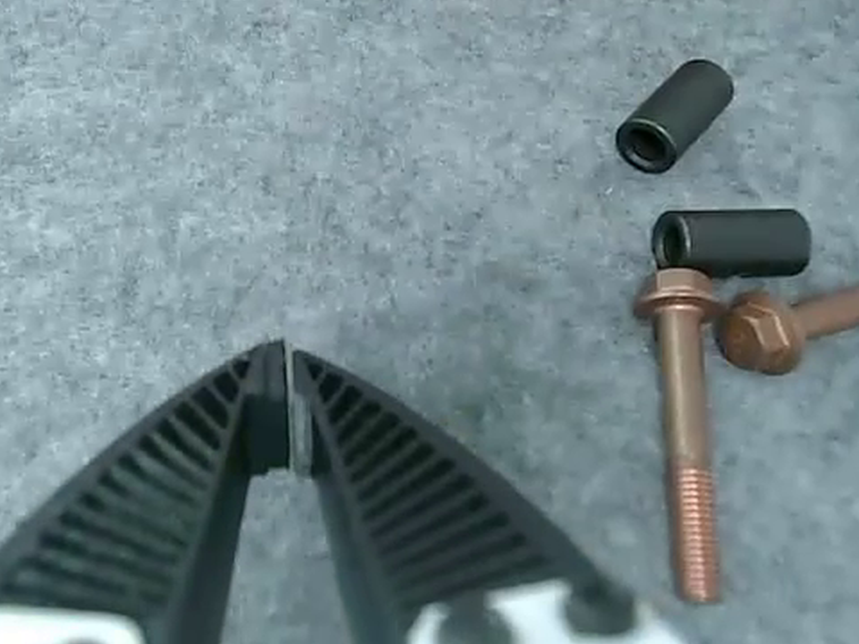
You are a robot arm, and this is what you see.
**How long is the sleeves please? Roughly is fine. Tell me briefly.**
In real life, the sleeves is about 4 cm long.

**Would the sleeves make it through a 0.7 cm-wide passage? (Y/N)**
N.

